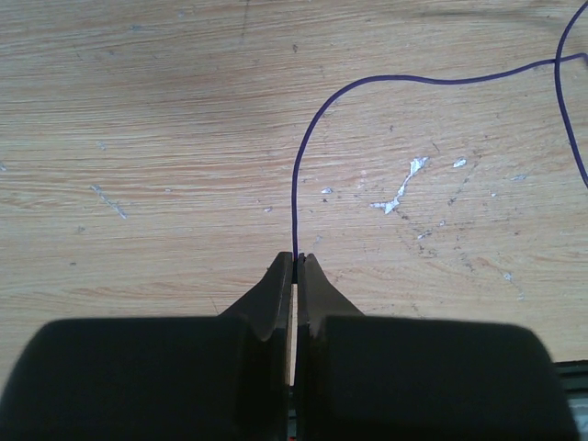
**Question:** depth from camera for the point at (19, 63)
(Unit: cm)
**Answer:** Around 16.0 cm.

**Question:** How much distance separates the camera from the point at (435, 231), in cm?
**Answer:** Around 22.8 cm.

**Question:** For this image, determine the depth of the point at (80, 111). (Unit: cm)
**Answer:** Around 17.4 cm.

**Question:** What distance is the point at (116, 211) from the camera at, in cm?
**Answer:** Around 20.8 cm.

**Question:** please estimate depth for the point at (293, 74)
(Unit: cm)
**Answer:** Around 16.9 cm.

